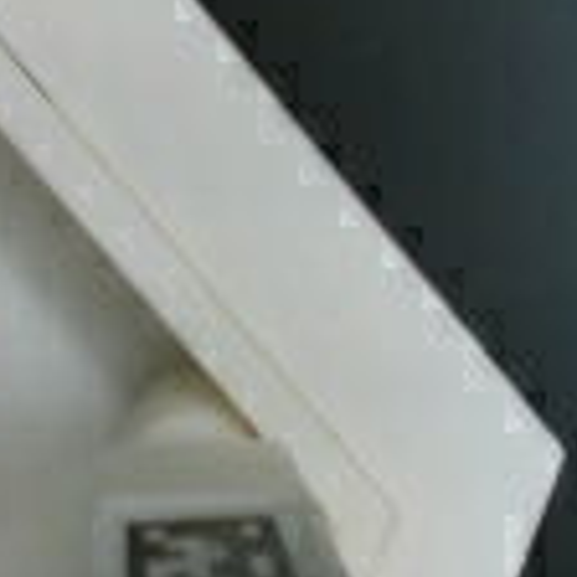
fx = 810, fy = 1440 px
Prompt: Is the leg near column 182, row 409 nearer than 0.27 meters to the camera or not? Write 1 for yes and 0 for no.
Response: 1

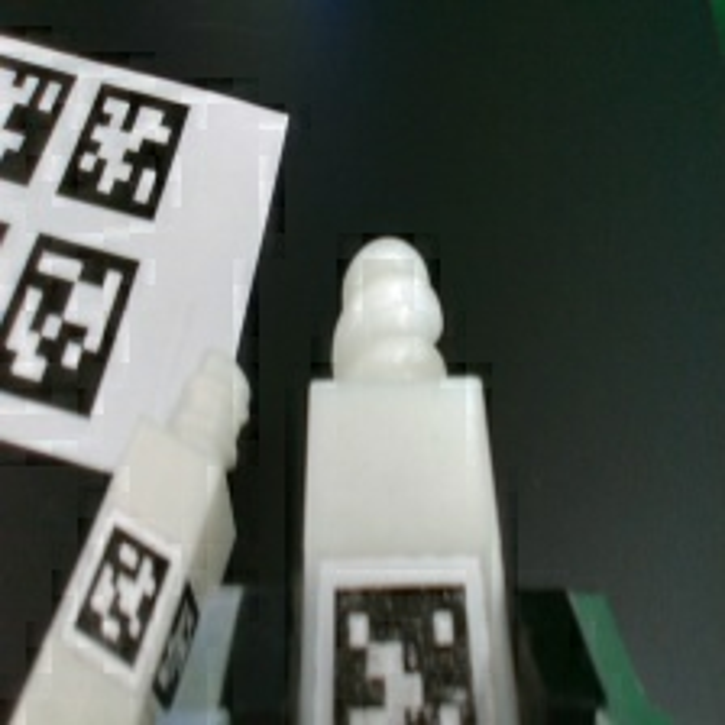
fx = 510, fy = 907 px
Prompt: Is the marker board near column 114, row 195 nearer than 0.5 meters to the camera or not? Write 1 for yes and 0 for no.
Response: 1

